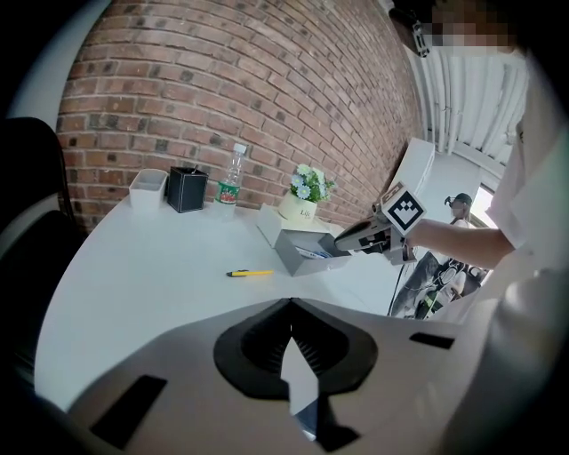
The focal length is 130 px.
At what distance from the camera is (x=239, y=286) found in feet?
0.74

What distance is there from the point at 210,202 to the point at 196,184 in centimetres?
15.1

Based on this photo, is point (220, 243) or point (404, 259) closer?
point (404, 259)

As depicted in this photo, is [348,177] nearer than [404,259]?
No

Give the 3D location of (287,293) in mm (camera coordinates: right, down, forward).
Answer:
(3, 127, 255)

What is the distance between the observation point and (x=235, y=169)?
33.2 cm

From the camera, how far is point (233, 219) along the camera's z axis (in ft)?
1.43

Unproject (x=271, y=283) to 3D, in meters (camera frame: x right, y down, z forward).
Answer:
(-0.030, 0.110, 0.264)

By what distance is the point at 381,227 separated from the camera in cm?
22.5

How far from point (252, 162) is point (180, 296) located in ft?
1.65

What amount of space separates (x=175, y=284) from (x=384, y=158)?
4.940 feet

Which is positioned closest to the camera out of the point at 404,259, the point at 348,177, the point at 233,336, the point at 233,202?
the point at 233,336

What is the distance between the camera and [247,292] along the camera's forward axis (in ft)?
0.73

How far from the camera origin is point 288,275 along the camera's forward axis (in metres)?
0.30

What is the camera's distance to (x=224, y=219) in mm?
390

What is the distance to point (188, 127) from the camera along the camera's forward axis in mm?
309

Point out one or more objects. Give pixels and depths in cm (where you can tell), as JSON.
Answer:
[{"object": "black pen holder", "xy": [187, 189], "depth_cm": 31.8}, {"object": "white table", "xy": [133, 284]}, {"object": "water bottle", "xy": [231, 189]}, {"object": "open grey box", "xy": [297, 253], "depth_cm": 29.7}, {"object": "white container", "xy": [147, 189]}, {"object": "yellow pen", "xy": [250, 273], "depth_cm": 25.4}]

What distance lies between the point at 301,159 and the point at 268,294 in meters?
0.60
